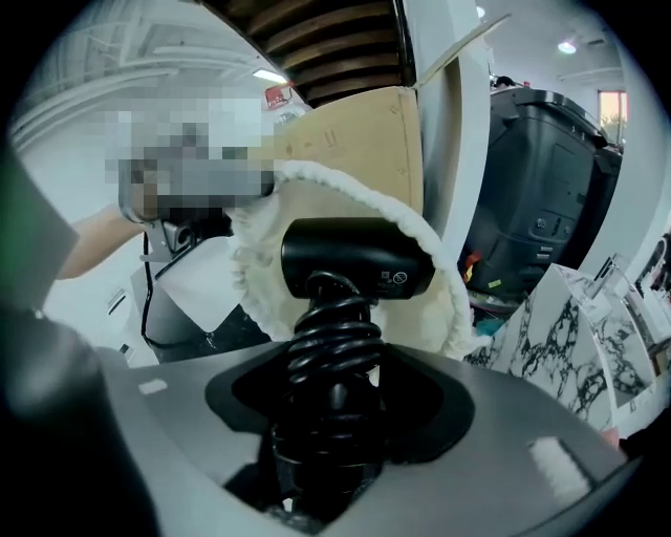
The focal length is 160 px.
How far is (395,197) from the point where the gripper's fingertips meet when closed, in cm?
35.2

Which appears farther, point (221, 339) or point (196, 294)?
point (196, 294)

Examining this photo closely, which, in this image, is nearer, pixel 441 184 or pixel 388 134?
pixel 388 134

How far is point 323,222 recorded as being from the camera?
0.116m

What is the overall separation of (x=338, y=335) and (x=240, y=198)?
0.108 meters

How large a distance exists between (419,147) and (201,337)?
0.511m

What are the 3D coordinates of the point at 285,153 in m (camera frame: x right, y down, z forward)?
(-0.134, -0.291, 0.349)

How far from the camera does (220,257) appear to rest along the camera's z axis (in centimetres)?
36.5

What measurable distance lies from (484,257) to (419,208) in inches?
20.68

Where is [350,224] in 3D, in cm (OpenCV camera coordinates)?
(1.0, -3.0, 11.5)

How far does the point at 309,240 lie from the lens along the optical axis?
0.111 metres

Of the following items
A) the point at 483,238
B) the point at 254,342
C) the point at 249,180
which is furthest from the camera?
the point at 483,238

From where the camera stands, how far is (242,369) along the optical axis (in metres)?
0.060

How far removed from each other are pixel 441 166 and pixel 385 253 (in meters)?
0.754

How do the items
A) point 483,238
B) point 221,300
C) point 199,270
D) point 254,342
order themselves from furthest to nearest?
1. point 483,238
2. point 199,270
3. point 221,300
4. point 254,342

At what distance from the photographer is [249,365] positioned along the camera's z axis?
65 mm

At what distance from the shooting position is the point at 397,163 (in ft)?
0.927

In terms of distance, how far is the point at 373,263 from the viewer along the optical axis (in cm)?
10.9

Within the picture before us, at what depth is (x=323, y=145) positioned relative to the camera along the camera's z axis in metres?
0.305

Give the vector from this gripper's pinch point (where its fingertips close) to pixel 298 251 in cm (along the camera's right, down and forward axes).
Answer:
(-2.1, -6.4, 0.4)

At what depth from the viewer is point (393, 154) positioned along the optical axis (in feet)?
0.895

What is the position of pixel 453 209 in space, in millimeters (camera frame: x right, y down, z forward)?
(415, -203, 474)

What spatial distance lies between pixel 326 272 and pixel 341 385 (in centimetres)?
7.3

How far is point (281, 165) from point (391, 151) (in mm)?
278

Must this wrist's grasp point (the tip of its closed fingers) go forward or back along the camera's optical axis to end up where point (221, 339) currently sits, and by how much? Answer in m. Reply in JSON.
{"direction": "forward", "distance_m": 0.066}

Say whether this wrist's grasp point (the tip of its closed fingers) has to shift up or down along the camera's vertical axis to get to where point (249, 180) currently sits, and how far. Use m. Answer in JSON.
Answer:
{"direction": "up", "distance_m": 0.107}

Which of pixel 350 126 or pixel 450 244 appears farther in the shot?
pixel 450 244
